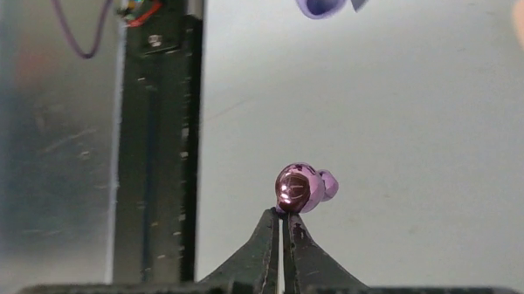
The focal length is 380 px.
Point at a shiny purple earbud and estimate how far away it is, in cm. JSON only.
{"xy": [305, 186], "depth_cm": 13.3}
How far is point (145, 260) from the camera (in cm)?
47.5
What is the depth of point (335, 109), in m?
0.371
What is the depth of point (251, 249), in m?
0.101
